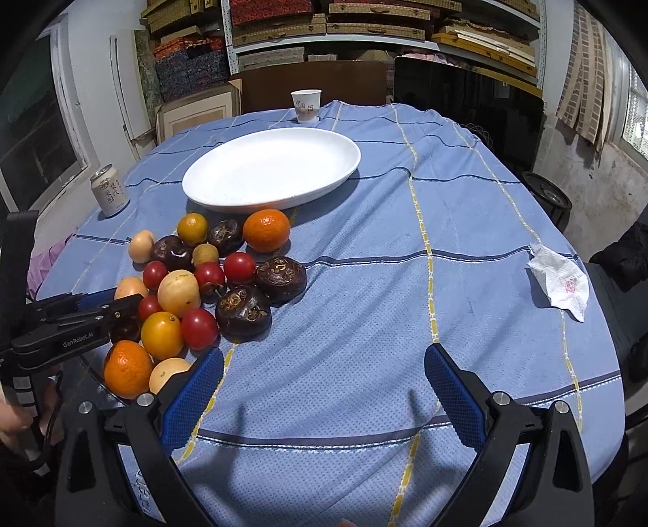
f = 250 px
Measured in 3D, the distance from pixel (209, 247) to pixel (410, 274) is 190 millimeters.
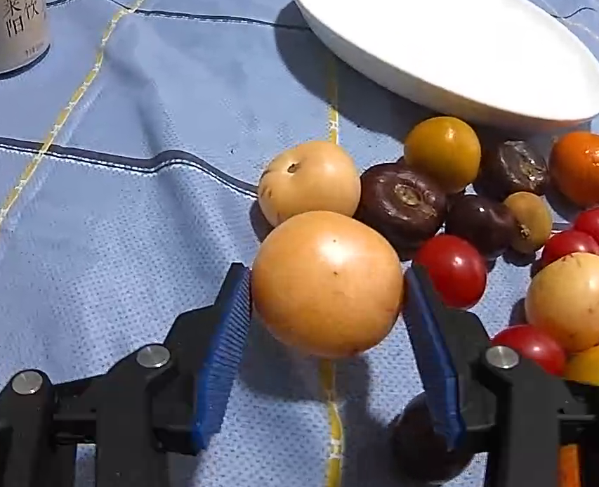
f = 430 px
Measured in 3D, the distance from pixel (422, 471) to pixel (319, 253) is 72 millimeters.
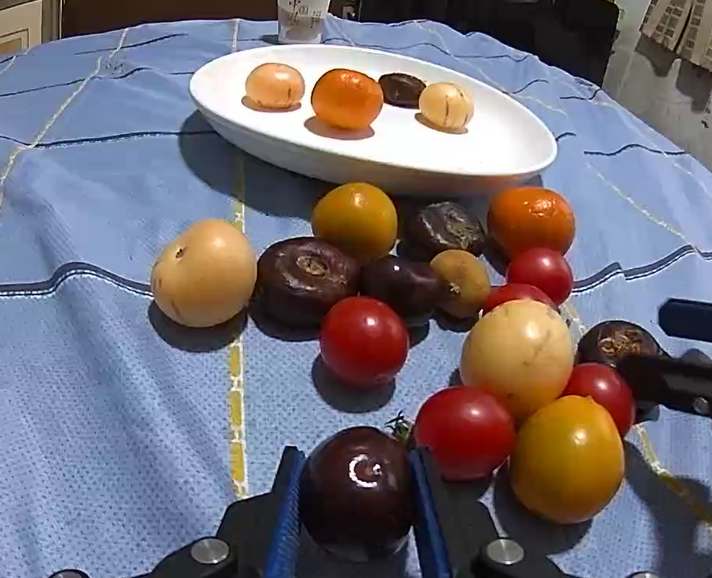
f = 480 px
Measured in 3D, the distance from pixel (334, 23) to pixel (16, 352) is 673 millimeters.
